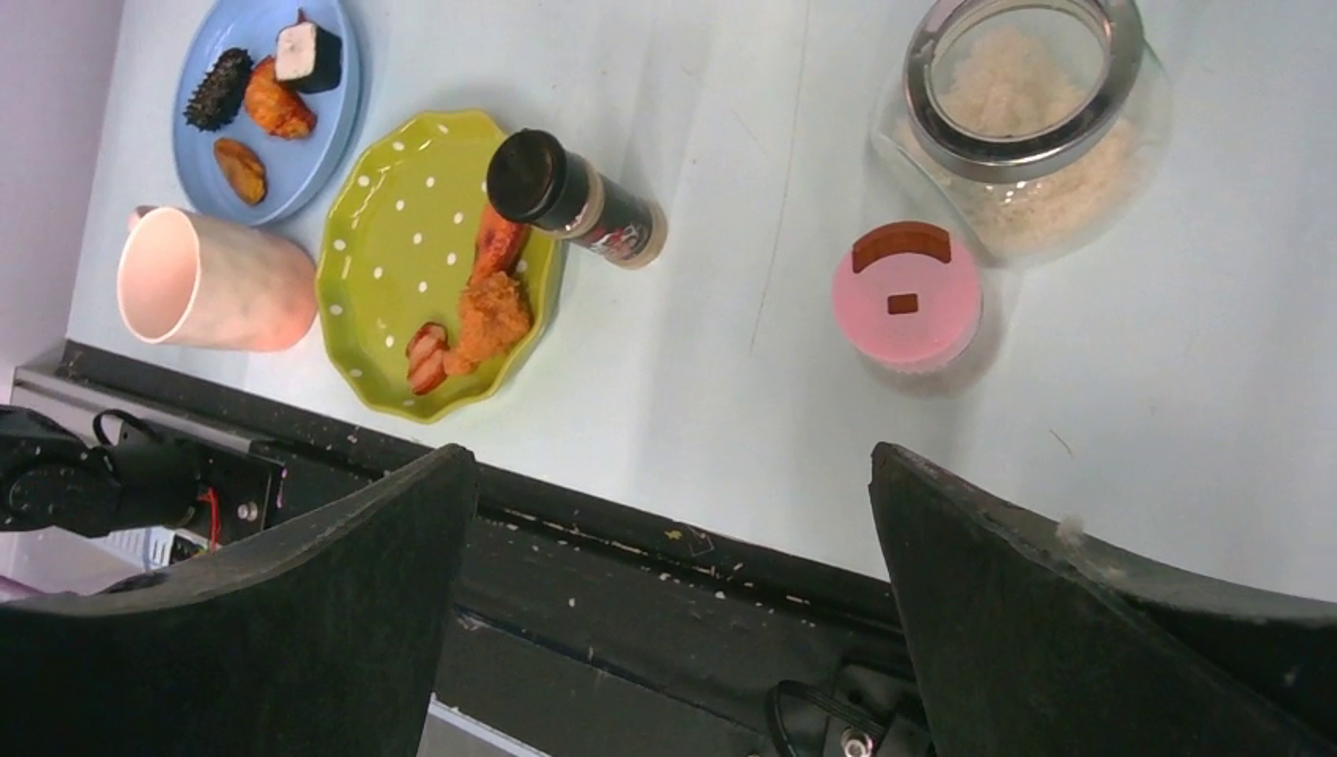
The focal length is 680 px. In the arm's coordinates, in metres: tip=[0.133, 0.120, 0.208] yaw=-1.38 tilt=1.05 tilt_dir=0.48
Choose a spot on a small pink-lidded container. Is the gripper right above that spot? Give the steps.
Small pink-lidded container: at (907, 300)
Spot straight below the gripper: (856, 451)
Gap right in the picture ≈ 0.039 m
Gap up in the picture ≈ 0.049 m
Picture right, in the arm's axes = (cos(yaw), sin(yaw)) = (cos(-1.38), sin(-1.38)) = (0.190, -0.982)
Picture up, in the arm's axes = (-sin(yaw), cos(yaw)) = (0.982, 0.190)
Move = gap right · picture right + gap up · picture up = 0.039 · (0.190, -0.982) + 0.049 · (0.982, 0.190) = (0.056, -0.029) m
New position = tip + move = (0.133, 0.120) + (0.056, -0.029) = (0.189, 0.091) m
Distance to move = √(0.056² + (-0.029)²) = 0.063 m
Lined up (within 0.02 m)? 0.063 ≥ 0.02, so no
